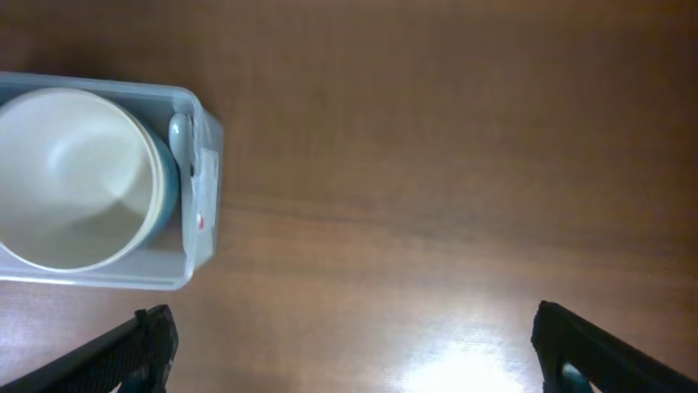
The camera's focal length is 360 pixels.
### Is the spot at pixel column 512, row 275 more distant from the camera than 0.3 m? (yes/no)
Yes.

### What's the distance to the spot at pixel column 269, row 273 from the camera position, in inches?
16.9 in.

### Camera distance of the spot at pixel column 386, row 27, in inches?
16.9 in.

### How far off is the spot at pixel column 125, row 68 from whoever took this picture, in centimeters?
42.1 cm.

